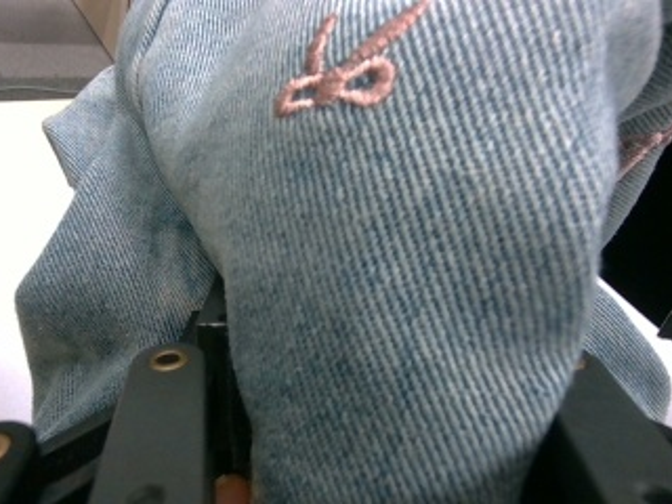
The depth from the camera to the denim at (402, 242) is 6.1 centimetres.
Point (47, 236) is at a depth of 31.4 centimetres.
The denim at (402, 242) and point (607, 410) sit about 3.8 centimetres from each other.
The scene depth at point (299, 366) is 6.6 centimetres.
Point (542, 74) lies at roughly 5.8 centimetres from the camera.
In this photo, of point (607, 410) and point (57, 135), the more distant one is point (57, 135).
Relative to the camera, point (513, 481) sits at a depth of 6.3 centimetres.
